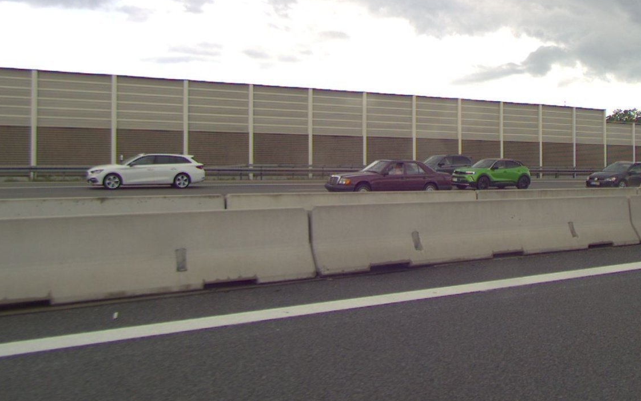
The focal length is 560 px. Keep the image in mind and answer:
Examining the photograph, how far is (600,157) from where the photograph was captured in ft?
158

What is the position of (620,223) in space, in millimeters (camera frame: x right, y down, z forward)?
(5131, 403, 9230)

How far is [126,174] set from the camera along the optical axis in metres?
23.5

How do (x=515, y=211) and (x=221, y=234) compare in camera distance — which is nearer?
(x=221, y=234)

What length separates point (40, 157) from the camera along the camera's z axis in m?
32.8

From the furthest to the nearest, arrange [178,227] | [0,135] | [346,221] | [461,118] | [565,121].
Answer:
1. [565,121]
2. [461,118]
3. [0,135]
4. [346,221]
5. [178,227]

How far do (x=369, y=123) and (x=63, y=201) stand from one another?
31357 mm

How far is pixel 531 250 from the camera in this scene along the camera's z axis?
8122mm

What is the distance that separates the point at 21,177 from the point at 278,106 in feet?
50.8

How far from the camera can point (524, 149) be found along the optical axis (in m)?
44.4

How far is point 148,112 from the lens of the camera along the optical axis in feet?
114

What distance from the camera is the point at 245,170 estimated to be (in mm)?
36815

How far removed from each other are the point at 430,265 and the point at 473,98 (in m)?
37.7

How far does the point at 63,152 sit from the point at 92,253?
3002 centimetres

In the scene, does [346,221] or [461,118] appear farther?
[461,118]

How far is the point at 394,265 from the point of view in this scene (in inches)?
290

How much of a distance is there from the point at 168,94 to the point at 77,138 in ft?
18.2

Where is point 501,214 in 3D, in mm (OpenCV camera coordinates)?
(2690, 204, 8160)

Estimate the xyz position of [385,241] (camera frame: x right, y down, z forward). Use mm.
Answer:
(860, 510, 7313)

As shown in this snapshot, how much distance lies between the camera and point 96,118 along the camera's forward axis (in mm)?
33768

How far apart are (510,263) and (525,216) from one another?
135 cm

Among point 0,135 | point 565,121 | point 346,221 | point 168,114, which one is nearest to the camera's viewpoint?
point 346,221

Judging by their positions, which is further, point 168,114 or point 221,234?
point 168,114
